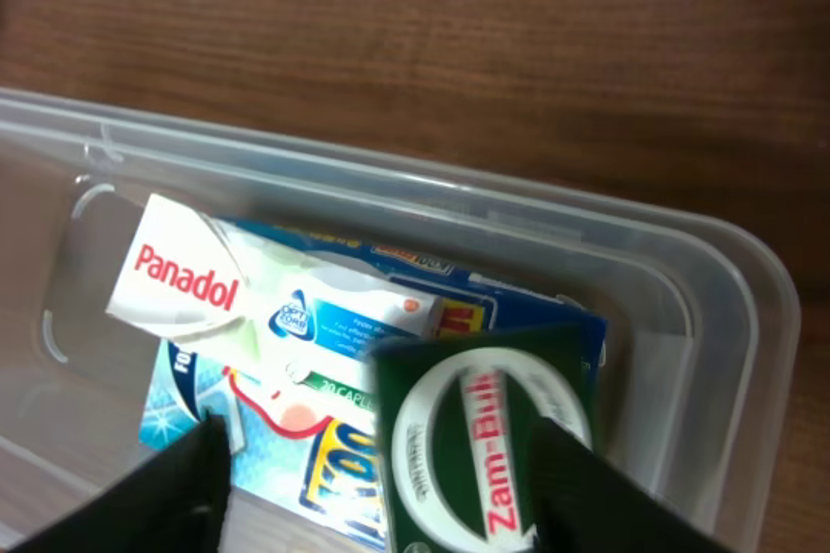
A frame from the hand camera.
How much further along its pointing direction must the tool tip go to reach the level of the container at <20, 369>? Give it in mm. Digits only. 160
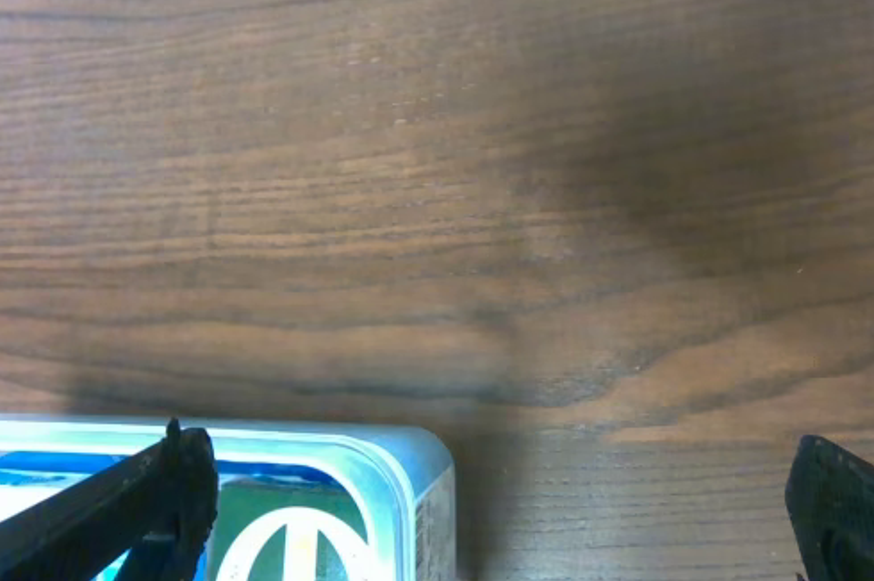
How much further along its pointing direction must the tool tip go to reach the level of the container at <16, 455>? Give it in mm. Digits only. 92
